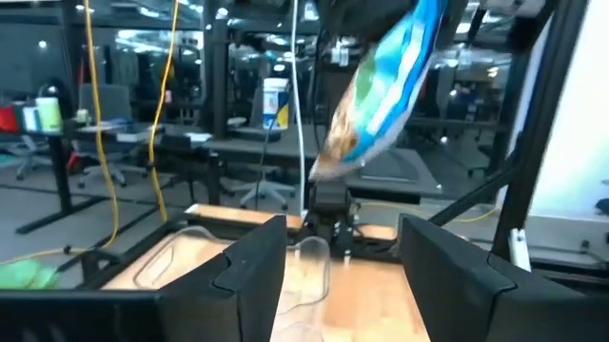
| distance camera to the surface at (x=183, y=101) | 12ft. |
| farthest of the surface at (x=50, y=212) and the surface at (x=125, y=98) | The surface at (x=125, y=98). |
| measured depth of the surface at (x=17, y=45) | 12ft. |
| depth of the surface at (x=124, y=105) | 11ft. |
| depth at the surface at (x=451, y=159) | 12ft. |
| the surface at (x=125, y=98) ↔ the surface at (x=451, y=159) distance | 13ft. |
